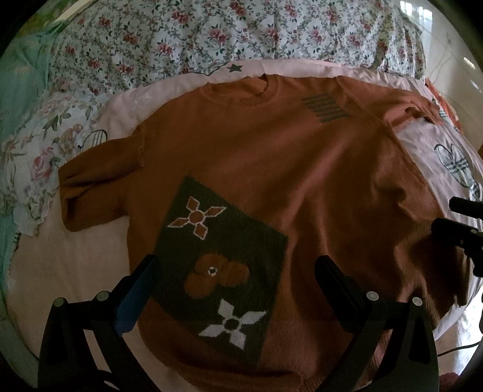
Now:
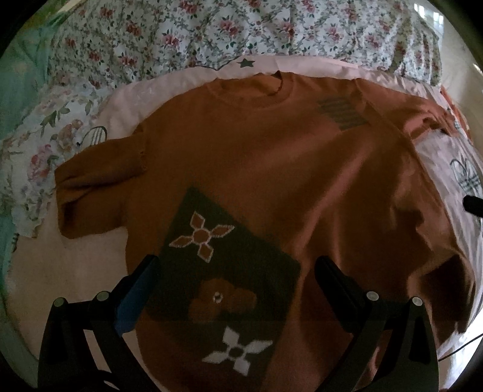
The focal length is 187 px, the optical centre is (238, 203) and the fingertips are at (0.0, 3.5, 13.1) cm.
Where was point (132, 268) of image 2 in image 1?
[132, 265]
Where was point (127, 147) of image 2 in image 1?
[126, 145]
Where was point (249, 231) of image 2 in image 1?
[240, 210]
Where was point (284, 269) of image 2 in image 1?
[273, 243]
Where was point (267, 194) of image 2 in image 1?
[256, 179]
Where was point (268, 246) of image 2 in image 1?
[258, 223]
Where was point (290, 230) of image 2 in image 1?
[277, 208]
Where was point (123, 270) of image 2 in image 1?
[124, 258]
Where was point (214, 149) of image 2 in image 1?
[206, 144]
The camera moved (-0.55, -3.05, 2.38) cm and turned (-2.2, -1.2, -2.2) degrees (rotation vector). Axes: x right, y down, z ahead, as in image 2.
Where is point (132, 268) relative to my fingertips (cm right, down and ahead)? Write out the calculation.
Same point in image 1: (132, 265)
Lens distortion: too large to triangulate
Depth by eye: about 19.9 cm
Right of the camera: about -13.5 cm
Down from the camera: about 8.3 cm
From the fingertips = (right, down, depth) - fingertips = (-13.5, 8.3, 19.9) - (0.0, 3.5, 13.1) = (-13.5, 4.8, 6.8) cm
Between the fingers? no
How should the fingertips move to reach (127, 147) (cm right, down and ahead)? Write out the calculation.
Same point in image 1: (126, 145)
Lens distortion: too large to triangulate
Depth by eye: about 26.1 cm
Right of the camera: about -18.4 cm
Down from the camera: about -9.3 cm
From the fingertips = (right, down, depth) - fingertips = (-18.4, -9.3, 26.1) - (0.0, 3.5, 13.1) = (-18.4, -12.8, 13.0) cm
Between the fingers? no
